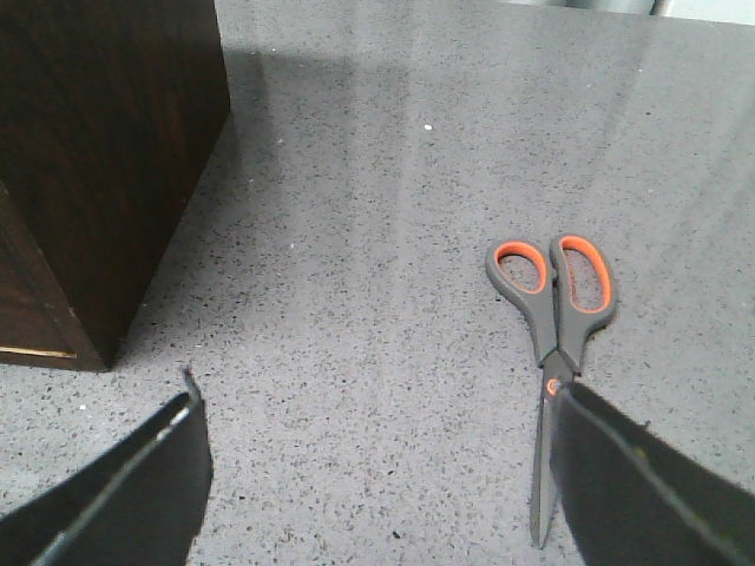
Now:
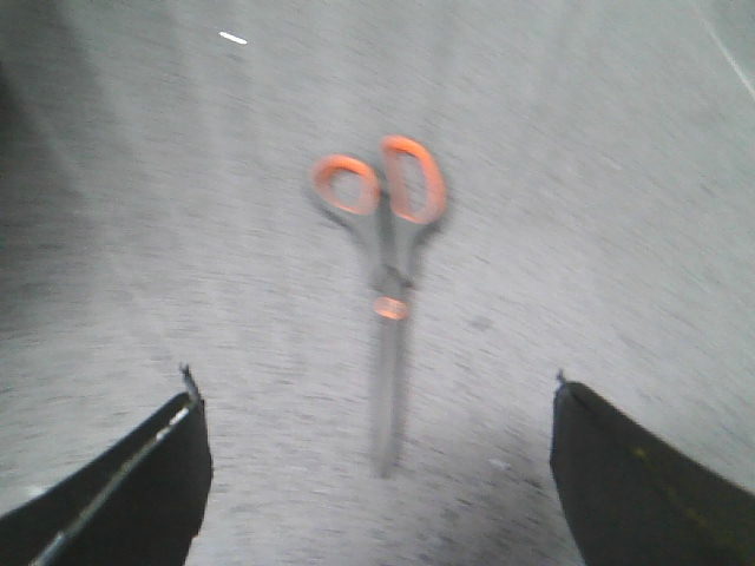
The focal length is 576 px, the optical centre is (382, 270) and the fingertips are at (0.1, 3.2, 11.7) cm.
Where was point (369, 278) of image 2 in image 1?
[537, 358]
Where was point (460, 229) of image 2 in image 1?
[627, 332]
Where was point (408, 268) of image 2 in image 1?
[578, 358]
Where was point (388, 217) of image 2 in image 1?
[558, 305]
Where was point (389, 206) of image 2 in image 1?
[560, 295]
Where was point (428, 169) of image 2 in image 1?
[598, 268]
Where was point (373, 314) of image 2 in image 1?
[538, 391]
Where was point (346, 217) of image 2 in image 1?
[520, 296]
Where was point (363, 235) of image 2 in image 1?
[534, 317]
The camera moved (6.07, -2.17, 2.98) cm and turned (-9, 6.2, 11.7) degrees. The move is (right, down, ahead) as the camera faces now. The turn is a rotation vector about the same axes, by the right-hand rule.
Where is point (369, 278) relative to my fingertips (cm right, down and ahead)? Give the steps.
Match in image 1: (537, 358)
Lens distortion: small
Without the rotation = (537, 358) rotated by (9, -6.2, -11.7) degrees = (476, 241)
Shift in x = 476 - 369 = 107 px
Pixels from centre = 476 - 382 = 94 px
Depth = (focal length * move right - pixels from centre * move ahead) / shift = (576 * 6.07 - 94 * 2.98) / 107 = (3496.32 - 280.12) / 107 = 3216.2 / 107 = 30.1 cm
Right of the camera = (x - centre x) * depth / focal length = (369 - 382) * 30.1 / 576 = -0.7 cm
Down from the camera = (y - centre y) * depth / focal length = (278 - 270) * 30.1 / 576 = 0.4 cm
From the fingertips = (right, down, depth) - fingertips = (-0.7, 0.4, 30.1) - (0.1, 3.2, 11.7) = (-0.8, -2.8, 18.4) cm
Between the fingers? no
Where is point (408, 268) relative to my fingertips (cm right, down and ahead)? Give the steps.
Match in image 1: (578, 358)
Lens distortion: small
Without the rotation = (578, 358) rotated by (9, -6.2, -11.7) degrees = (514, 232)
Shift in x = 514 - 408 = 106 px
Pixels from centre = 514 - 382 = 132 px
Depth = (focal length * move right - pixels from centre * move ahead) / shift = (576 * 6.07 - 132 * 2.98) / 106 = (3496.32 - 393.36) / 106 = 3102.96 / 106 = 29.3 cm
Right of the camera = (x - centre x) * depth / focal length = (408 - 382) * 29.3 / 576 = 1.3 cm
Down from the camera = (y - centre y) * depth / focal length = (268 - 270) * 29.3 / 576 = -0.1 cm
From the fingertips = (right, down, depth) - fingertips = (1.3, -0.1, 29.3) - (0.1, 3.2, 11.7) = (1.2, -3.3, 17.6) cm
Between the fingers? no
